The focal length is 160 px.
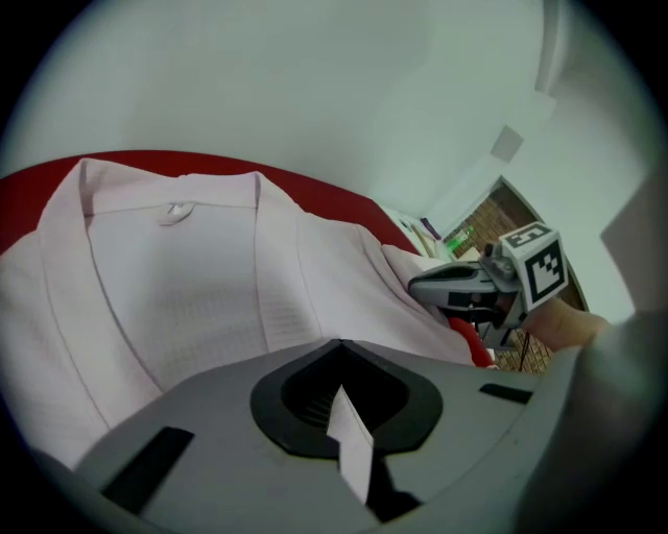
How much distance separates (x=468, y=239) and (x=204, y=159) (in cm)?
149.1

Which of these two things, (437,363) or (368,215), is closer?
(437,363)

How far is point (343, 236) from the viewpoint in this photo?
20.1 centimetres

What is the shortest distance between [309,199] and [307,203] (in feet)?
0.058

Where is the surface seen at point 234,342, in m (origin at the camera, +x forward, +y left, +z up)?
(0.072, 0.056, -0.043)

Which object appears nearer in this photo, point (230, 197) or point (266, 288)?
point (266, 288)

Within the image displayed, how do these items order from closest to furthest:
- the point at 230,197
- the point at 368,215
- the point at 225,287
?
the point at 225,287 → the point at 230,197 → the point at 368,215

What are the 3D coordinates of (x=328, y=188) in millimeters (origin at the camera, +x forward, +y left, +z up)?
(329, 20, 168)

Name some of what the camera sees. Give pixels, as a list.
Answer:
- collar (172,209)

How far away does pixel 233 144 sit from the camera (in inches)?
7.24

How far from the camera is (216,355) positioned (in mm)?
63

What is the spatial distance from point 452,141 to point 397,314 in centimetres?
71.5

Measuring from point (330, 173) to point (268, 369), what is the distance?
0.379 m

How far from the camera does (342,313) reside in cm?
13.2

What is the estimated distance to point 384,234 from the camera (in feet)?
1.107

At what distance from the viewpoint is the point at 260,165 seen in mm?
232

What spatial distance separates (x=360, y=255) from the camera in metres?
0.196

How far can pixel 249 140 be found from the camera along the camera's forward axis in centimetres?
19.4
